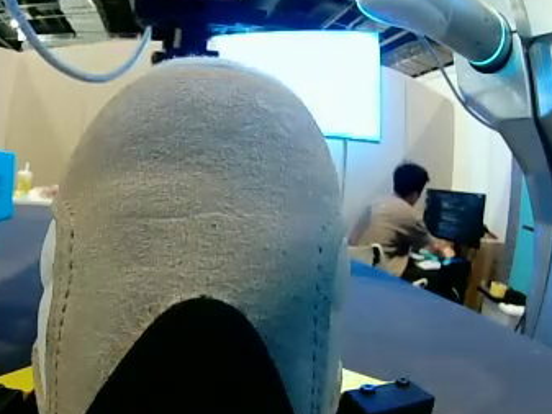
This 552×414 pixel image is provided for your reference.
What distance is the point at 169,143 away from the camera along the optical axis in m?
0.061

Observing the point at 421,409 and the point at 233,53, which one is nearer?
the point at 421,409

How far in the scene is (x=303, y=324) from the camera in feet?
0.209

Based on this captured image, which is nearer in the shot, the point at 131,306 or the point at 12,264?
the point at 131,306

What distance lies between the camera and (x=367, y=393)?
80 mm

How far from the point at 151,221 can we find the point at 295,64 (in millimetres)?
2022

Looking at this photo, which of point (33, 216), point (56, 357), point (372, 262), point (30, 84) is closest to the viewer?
point (56, 357)

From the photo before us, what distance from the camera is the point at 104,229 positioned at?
0.185 ft

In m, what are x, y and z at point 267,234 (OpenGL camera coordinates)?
(-0.001, -0.005, -0.062)

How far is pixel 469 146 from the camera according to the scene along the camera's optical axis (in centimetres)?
279.8

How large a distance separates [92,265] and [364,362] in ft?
0.650

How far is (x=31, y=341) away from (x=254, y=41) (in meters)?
2.111

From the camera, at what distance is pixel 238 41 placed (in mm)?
1988

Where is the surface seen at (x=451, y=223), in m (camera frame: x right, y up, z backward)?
(1.326, -0.094, -2.355)

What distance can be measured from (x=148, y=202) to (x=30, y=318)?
202 millimetres

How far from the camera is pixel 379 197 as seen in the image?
231.5cm

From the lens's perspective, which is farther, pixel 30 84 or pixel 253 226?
pixel 30 84

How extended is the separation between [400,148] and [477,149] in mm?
926

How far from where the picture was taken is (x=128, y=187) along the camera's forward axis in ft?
0.190

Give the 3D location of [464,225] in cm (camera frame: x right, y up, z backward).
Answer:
(137.7, -9.8, -223.4)

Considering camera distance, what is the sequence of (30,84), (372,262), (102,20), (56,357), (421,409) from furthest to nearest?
(102,20) → (30,84) → (372,262) → (421,409) → (56,357)

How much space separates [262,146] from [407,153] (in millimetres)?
2713

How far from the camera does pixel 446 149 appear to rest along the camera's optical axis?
9.378 feet
